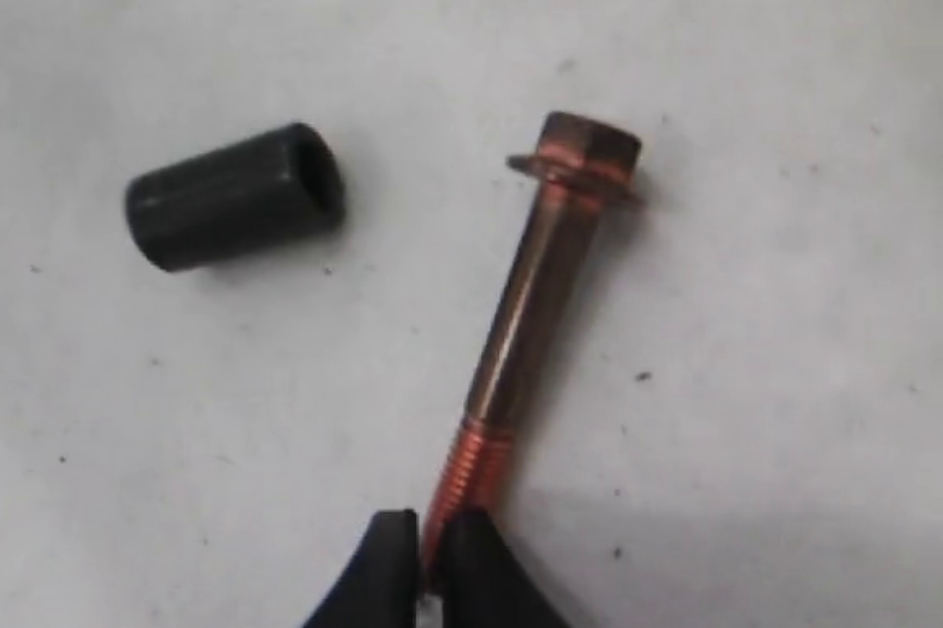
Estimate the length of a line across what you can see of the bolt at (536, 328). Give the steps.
Physical span ≈ 6.2 cm
Edge pixels: (495, 512), (585, 117)
Apparent span = √((585 - 495)² + (512 - 117)²) = 405 px
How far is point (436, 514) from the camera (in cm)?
12.0
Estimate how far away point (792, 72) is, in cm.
11.1
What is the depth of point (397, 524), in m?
0.110
